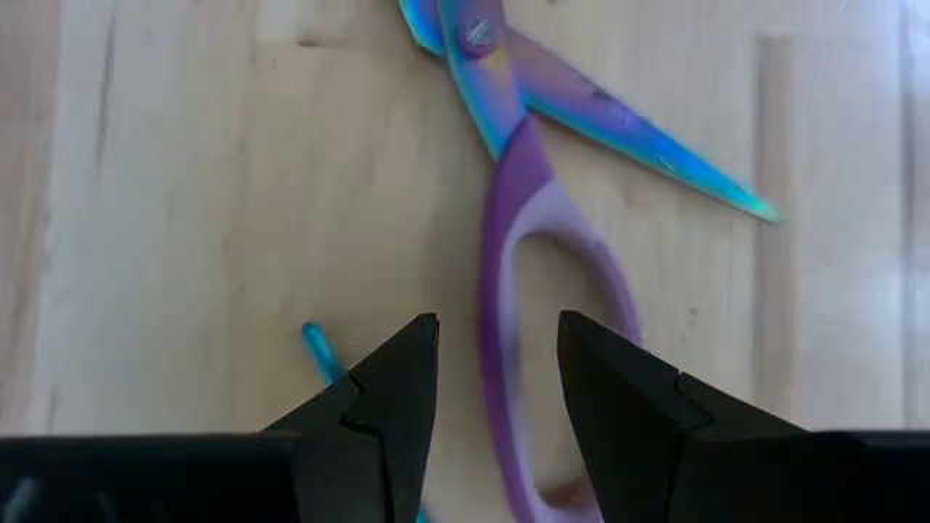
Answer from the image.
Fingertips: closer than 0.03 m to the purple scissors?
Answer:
no
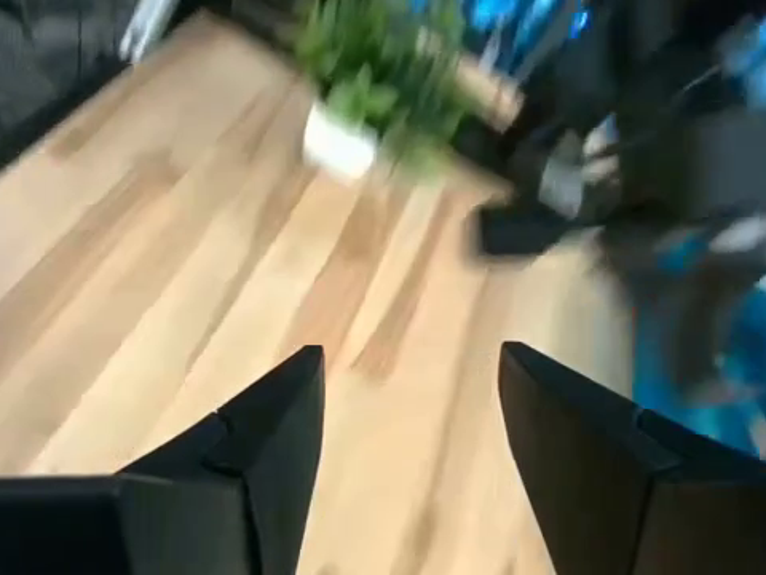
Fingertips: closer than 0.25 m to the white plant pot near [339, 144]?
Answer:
no
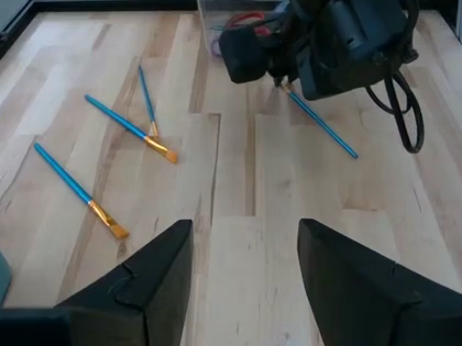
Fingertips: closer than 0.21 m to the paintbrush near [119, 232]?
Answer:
no
